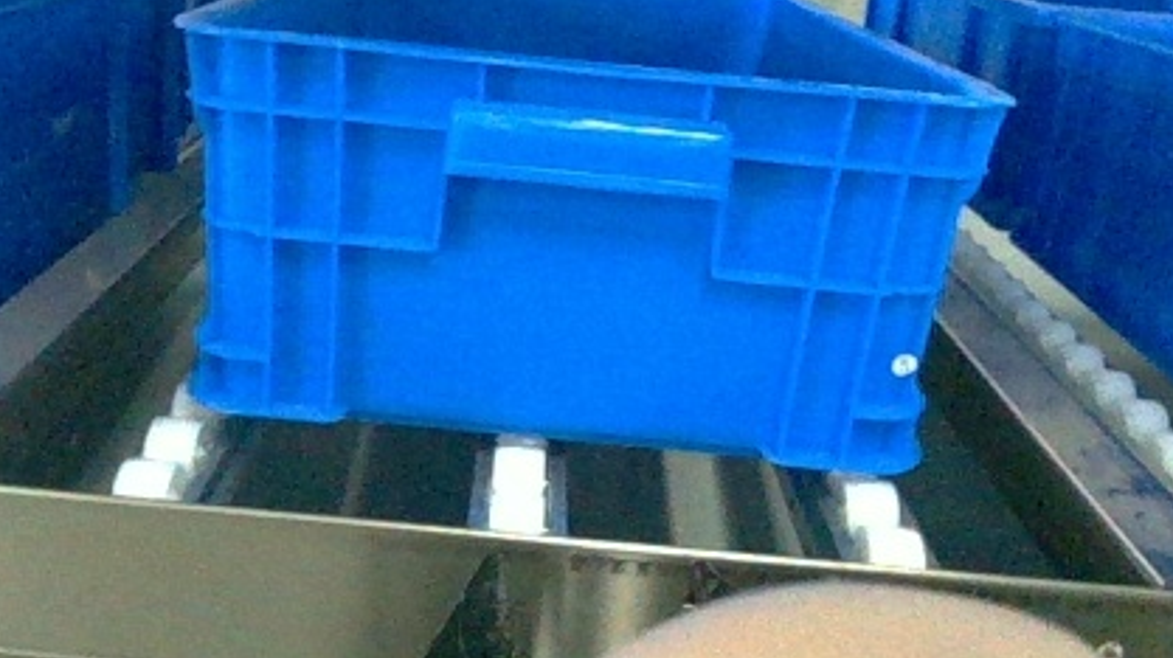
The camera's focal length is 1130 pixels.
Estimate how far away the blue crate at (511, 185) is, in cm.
43.8
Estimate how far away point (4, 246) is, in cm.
55.6
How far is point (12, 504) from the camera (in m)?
0.393
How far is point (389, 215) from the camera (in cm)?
44.4
